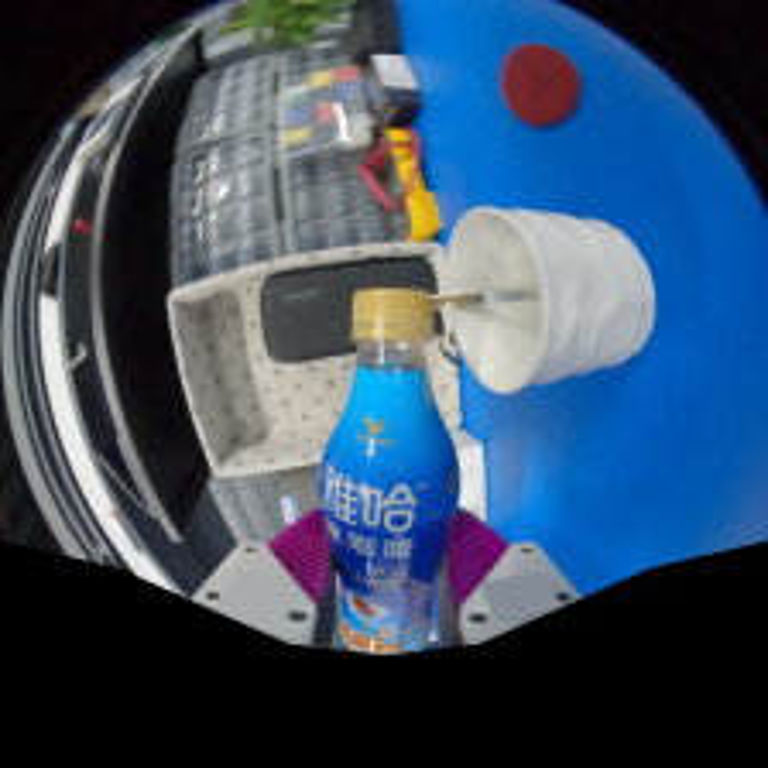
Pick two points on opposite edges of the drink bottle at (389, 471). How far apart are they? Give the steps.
Real span ≈ 4.3 cm
Edge pixels: (320, 471), (454, 471)
Span in pixels = 454 - 320 = 134 px
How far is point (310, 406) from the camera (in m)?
0.431
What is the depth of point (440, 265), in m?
0.351
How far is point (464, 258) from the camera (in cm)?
14.2
